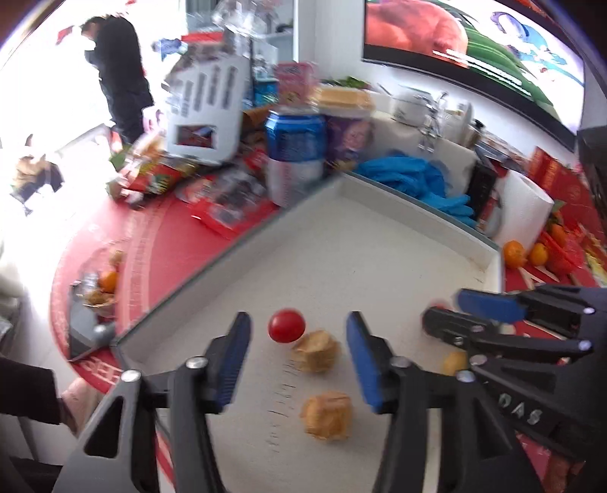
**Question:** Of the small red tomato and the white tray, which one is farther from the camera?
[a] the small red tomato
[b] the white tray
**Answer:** [b] the white tray

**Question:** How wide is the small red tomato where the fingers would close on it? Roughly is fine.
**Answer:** 0.02 metres.

